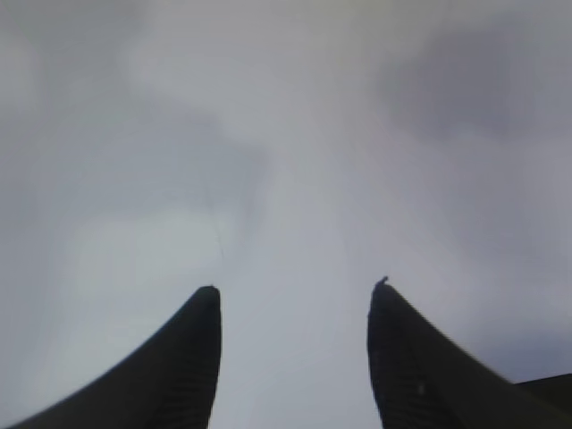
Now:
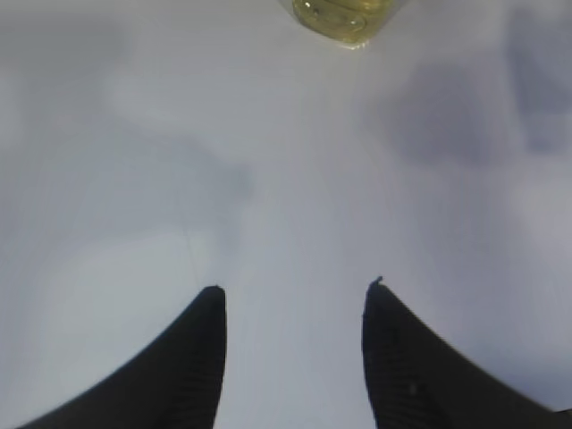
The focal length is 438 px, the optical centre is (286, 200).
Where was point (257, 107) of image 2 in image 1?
[279, 60]
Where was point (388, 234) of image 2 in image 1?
[416, 192]
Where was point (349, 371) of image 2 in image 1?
hidden
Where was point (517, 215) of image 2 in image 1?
[553, 171]
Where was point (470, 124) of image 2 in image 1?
[506, 74]
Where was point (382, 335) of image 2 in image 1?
on the gripper
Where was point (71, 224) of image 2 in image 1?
[93, 184]
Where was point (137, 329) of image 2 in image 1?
[162, 288]
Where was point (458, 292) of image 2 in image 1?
[489, 251]
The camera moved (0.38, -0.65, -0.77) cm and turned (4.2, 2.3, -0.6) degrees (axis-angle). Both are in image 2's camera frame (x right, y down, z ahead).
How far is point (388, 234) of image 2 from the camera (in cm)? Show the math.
In image 1: (416, 192)
Lens distortion: small
Corrected for the turn = (416, 192) rotated by (-4.2, -2.3, 0.6) degrees = (397, 225)
Disparity in x = 397 - 388 = 9 px, too small to triangulate
Estimated depth ~ 29.6 cm
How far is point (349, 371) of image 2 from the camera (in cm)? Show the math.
In image 1: hidden, so can't triangulate
Estimated depth ~ 29.3 cm
